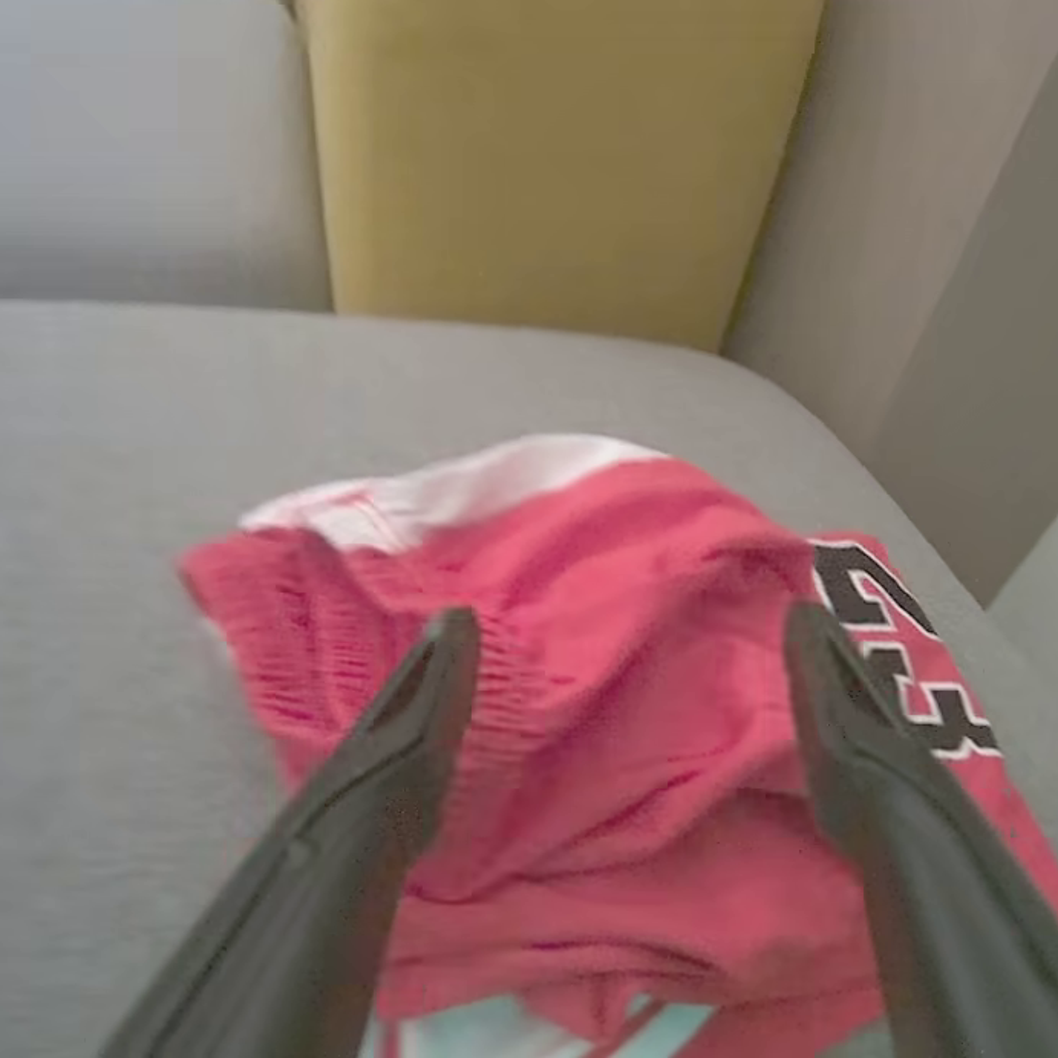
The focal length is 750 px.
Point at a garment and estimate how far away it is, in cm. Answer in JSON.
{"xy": [628, 876], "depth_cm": 16.6}
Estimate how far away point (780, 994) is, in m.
0.178
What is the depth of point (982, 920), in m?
0.063
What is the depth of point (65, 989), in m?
0.162
